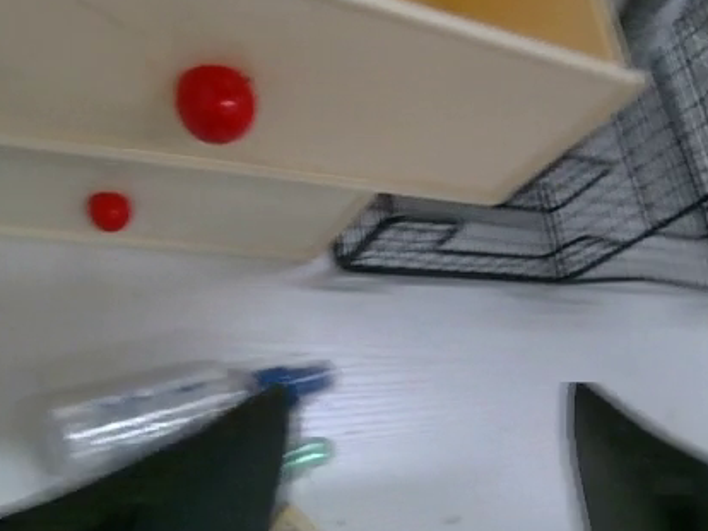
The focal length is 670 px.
In the camera view, is neither 'the gripper is left of the red knob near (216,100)' nor 'the red knob is right of the gripper' false?
1) no
2) yes
1
After a horizontal flip of this frame, like a selfie preview, where would the red knob appear: left or right?
1) right
2) left
1
